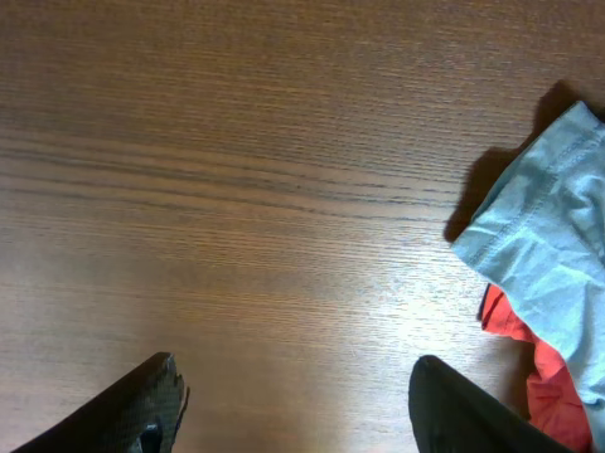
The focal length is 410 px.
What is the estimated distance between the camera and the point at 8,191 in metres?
0.232

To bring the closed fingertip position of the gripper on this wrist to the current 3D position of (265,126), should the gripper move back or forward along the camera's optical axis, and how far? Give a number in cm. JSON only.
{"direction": "forward", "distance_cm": 12.2}

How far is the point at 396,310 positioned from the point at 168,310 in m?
0.153

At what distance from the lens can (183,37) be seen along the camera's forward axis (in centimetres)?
19.6

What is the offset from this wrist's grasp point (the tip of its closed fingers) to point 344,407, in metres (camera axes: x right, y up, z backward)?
(0.035, -0.106, -0.224)

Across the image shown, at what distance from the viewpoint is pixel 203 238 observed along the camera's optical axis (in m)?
0.248

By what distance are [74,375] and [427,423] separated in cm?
30.2

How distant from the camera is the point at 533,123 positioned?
21.8 cm

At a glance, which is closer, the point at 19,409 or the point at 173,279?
the point at 173,279

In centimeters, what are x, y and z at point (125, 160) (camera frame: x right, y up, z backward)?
(-9.8, 3.7, -22.4)

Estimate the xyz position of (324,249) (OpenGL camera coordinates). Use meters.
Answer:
(0.013, -0.014, -0.252)

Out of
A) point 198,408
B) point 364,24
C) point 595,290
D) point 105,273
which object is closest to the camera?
point 364,24

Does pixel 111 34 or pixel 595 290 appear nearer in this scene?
pixel 111 34

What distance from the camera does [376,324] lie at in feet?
0.919

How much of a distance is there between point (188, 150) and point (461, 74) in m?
0.147

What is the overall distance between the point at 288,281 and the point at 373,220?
0.221 feet

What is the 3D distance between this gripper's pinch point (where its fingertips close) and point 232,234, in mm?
160

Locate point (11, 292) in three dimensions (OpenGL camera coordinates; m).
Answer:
(-0.193, -0.044, -0.266)

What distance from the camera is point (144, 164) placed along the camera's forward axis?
0.741ft

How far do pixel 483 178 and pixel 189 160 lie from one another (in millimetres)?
164

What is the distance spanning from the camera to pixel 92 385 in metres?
0.307

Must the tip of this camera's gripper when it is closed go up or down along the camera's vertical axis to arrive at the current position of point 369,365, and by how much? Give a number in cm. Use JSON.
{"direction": "down", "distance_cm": 6.7}

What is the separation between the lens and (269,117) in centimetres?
21.4

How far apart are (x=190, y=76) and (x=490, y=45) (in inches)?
5.85

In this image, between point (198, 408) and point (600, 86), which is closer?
point (600, 86)

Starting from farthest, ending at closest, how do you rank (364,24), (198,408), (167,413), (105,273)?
(198,408) > (105,273) > (364,24) > (167,413)

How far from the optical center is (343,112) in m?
0.214
